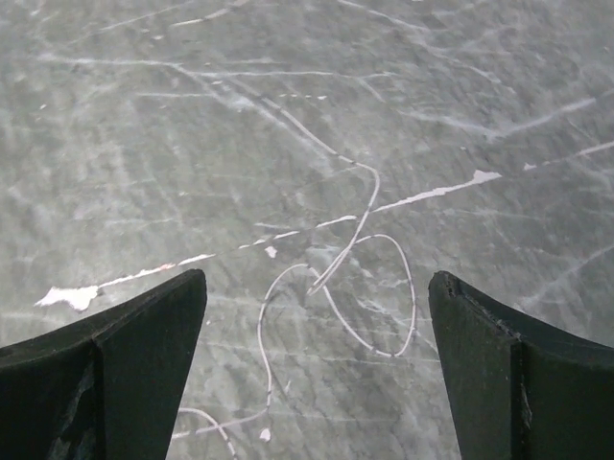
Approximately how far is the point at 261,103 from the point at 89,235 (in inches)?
6.08

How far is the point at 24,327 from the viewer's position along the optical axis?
0.271 m

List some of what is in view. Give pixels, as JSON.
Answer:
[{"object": "thin whitish cable", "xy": [351, 243]}]

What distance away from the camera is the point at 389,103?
0.321 metres

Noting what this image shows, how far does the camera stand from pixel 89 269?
0.283 metres

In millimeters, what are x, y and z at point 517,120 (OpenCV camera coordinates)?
(165, -86, 315)

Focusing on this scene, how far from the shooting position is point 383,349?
0.860 ft

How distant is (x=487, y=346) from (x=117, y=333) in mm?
81

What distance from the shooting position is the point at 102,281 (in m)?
0.280

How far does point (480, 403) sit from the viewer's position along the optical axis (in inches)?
3.78

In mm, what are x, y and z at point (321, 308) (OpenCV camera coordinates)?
(10, 51, 271)

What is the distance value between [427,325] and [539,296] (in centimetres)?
8.1

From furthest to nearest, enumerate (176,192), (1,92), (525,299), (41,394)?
(1,92)
(176,192)
(525,299)
(41,394)

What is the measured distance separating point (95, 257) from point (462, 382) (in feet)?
0.836

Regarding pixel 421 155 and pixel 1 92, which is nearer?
pixel 421 155

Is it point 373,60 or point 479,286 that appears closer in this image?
point 479,286

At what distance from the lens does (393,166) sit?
0.996 ft

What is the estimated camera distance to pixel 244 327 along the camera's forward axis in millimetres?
269
